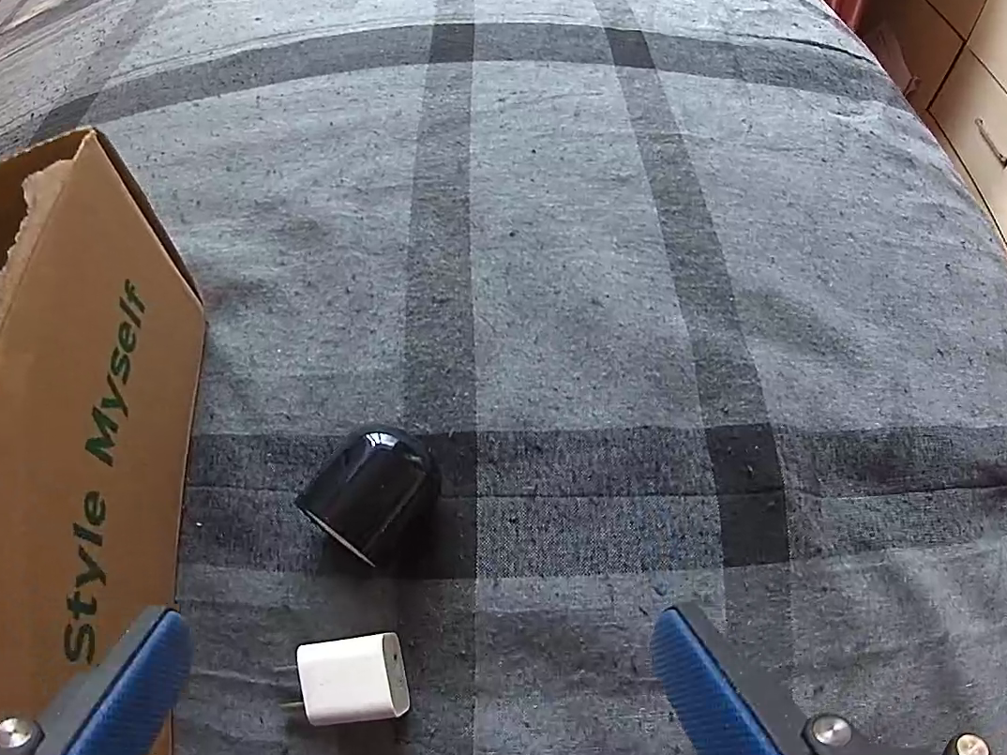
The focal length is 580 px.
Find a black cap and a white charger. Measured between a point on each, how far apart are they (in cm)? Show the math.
Black cap: pixel (368, 493), depth ≈ 18.0 cm
White charger: pixel (353, 678), depth ≈ 16.8 cm
Difference across the image ≈ 5.7 cm
Depth difference = 18.0 - 16.8 = 1.2 cm
Distance = √(difference across the image² + depth difference²) = √(5.7² + 1.2²) = 5.8 cm
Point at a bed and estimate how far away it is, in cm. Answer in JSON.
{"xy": [624, 217], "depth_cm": 24.2}
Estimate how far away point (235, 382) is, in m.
0.23
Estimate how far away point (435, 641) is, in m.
0.19
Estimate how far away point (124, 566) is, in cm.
16.8
